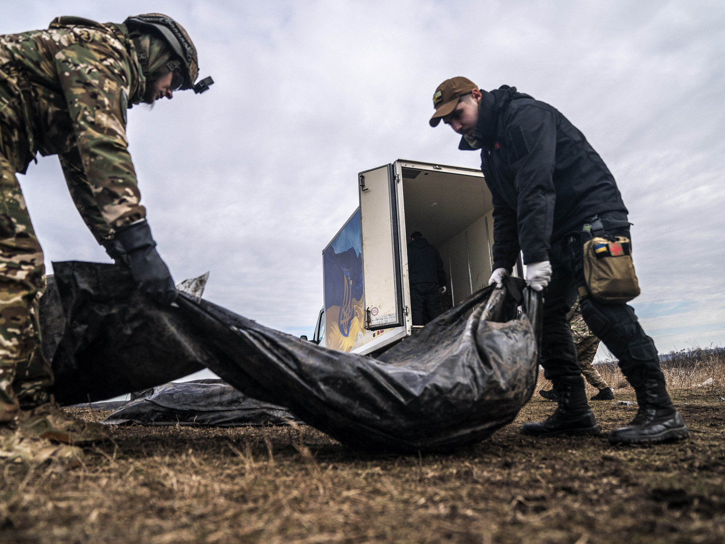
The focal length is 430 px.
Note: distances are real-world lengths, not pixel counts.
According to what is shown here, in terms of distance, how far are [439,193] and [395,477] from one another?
5101 mm

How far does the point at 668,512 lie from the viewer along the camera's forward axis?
102cm

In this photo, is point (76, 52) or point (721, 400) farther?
point (721, 400)

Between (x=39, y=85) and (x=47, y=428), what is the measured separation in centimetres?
141

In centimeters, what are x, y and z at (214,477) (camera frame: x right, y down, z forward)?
(-46, 64, 137)

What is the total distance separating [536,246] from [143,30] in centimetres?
225

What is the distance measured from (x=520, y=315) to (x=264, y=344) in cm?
122

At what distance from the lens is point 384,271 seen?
489 centimetres

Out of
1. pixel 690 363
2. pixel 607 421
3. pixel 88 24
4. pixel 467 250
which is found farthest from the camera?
pixel 690 363

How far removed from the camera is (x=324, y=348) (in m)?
1.81

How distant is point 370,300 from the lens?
196 inches

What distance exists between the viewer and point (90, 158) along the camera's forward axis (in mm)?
1728

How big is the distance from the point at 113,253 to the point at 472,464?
6.69 ft

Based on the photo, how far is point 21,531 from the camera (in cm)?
92

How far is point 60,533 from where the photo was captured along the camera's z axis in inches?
35.0

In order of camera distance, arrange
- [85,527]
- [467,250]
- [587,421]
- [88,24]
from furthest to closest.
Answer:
[467,250], [587,421], [88,24], [85,527]

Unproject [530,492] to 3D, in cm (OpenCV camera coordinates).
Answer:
(47, 62, 121)

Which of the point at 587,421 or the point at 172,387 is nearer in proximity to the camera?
the point at 587,421

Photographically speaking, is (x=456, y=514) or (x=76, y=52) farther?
(x=76, y=52)

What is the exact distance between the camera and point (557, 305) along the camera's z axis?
2.59 m

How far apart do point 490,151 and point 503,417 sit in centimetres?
161

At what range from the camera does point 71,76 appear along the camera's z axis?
178 centimetres

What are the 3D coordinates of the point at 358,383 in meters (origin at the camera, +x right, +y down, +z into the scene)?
(-0.01, 0.43, 1.67)
